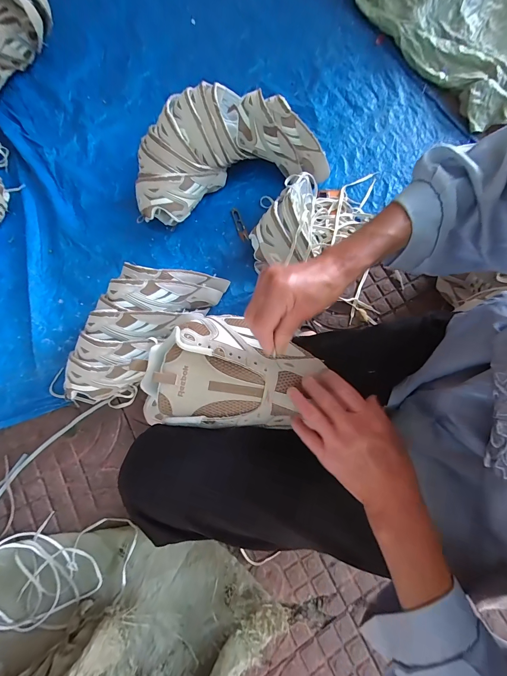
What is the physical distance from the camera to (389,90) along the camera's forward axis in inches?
34.63

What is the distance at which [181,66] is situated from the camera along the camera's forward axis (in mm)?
890

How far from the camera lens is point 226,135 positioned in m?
0.67

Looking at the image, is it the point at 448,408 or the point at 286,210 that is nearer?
the point at 448,408

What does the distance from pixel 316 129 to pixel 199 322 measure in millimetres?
793

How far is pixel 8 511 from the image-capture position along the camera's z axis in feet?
2.08

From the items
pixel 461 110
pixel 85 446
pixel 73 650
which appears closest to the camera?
pixel 73 650

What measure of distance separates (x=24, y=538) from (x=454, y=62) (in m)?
1.60

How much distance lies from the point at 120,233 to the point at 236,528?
775 millimetres

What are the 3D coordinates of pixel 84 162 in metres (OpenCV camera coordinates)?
(-0.485, -0.503, 0.844)

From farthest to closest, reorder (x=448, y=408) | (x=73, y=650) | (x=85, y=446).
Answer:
(x=85, y=446) → (x=73, y=650) → (x=448, y=408)

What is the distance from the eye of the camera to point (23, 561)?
581mm

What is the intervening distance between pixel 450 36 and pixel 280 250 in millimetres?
910

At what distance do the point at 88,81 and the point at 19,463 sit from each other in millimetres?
1078

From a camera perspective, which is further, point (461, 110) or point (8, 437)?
point (461, 110)

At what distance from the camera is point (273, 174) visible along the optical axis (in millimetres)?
801

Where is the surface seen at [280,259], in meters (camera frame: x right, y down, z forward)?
(0.062, -0.178, 0.671)

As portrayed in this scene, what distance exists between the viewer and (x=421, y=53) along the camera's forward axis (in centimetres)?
86.1

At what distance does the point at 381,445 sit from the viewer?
0.26m

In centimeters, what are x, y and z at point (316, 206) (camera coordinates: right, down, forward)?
(16.5, -34.6, 77.5)

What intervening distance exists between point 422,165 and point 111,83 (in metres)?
1.03

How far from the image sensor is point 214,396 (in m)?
0.33

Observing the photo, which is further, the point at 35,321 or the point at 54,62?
the point at 54,62
